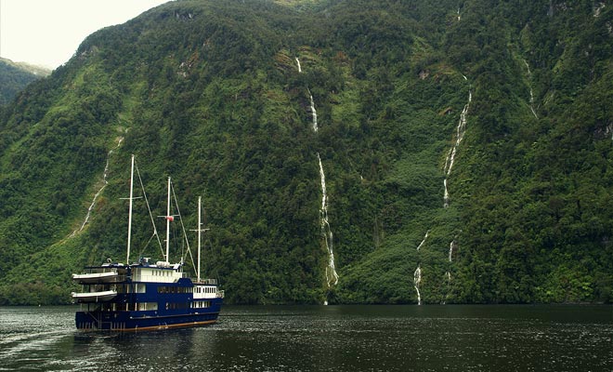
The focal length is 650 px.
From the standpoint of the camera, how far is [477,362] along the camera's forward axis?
6788cm

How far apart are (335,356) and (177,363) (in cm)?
1743

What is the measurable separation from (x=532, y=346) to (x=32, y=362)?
57.5 m

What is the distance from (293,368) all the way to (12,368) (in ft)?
93.1

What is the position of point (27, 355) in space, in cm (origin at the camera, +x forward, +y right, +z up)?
(7525, -3222, -1957)

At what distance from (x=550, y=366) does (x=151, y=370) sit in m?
39.5

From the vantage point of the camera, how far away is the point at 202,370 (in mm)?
64375

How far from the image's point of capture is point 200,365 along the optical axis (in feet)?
221

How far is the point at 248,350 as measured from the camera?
259ft

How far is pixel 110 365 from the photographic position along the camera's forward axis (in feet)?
219

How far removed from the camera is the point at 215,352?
3061 inches

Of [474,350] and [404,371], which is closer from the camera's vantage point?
[404,371]

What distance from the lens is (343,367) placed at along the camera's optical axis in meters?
65.4

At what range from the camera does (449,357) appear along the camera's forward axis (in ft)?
234

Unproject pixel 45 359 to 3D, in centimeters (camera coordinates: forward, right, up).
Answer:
(7181, -2870, -1908)

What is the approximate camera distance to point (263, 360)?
233 ft

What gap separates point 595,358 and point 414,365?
19694mm

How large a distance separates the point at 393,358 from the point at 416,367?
6346 millimetres

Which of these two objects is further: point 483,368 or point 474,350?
point 474,350

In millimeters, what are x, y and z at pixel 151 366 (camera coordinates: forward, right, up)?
(66625, -15807, -18465)
